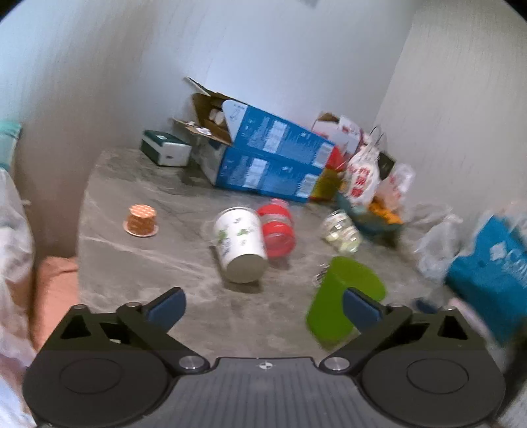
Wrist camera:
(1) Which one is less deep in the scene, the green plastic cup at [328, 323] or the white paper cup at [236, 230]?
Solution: green plastic cup
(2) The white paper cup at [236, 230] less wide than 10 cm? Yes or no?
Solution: yes
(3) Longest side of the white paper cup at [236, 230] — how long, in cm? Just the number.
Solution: 9.8
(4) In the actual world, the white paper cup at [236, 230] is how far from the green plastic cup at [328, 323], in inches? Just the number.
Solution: 5.9
